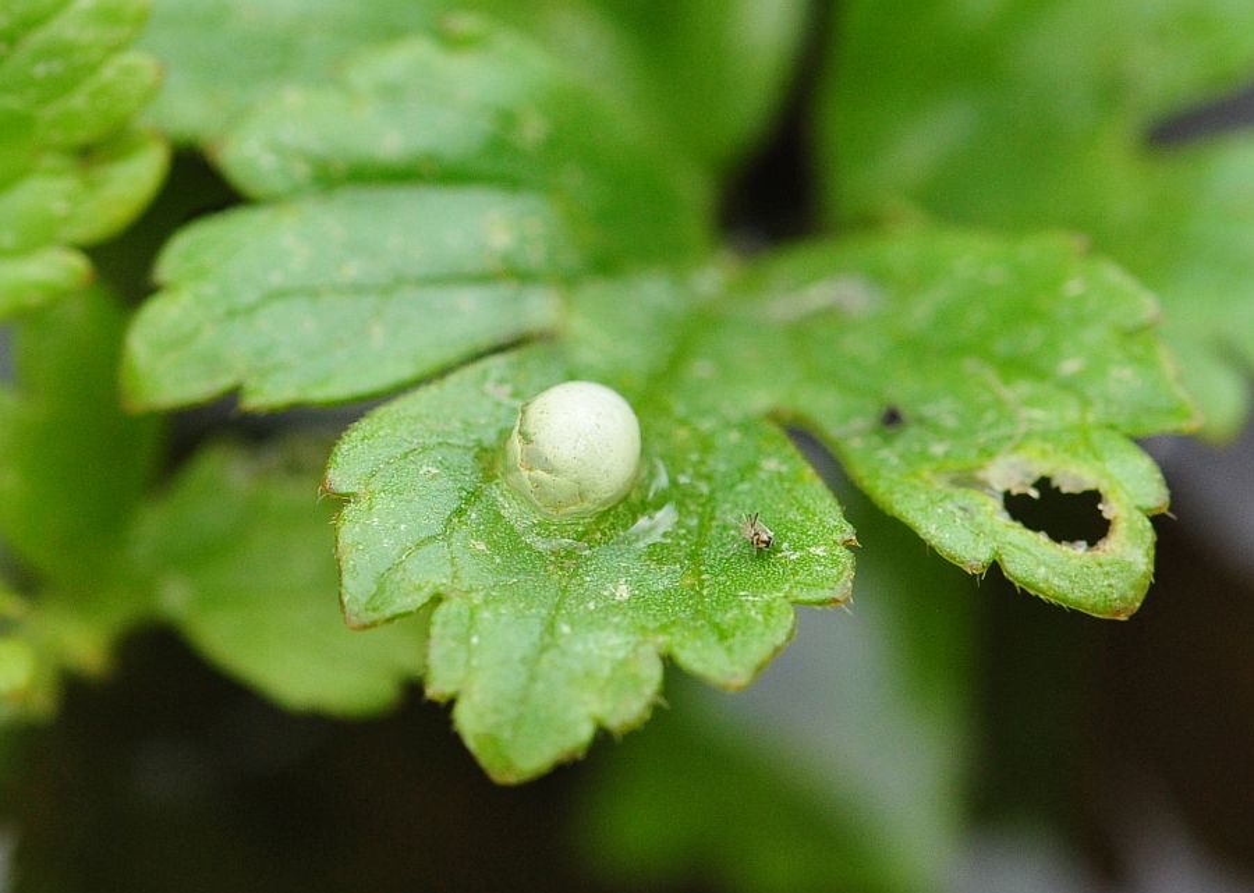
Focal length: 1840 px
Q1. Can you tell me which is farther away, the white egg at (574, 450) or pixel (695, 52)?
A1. It's pixel (695, 52).

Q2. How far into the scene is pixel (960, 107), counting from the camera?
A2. 7.5 cm from the camera.

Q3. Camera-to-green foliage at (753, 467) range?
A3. It's 5.3 cm away.

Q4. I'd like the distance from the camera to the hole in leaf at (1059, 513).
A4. About 5.3 cm from the camera.

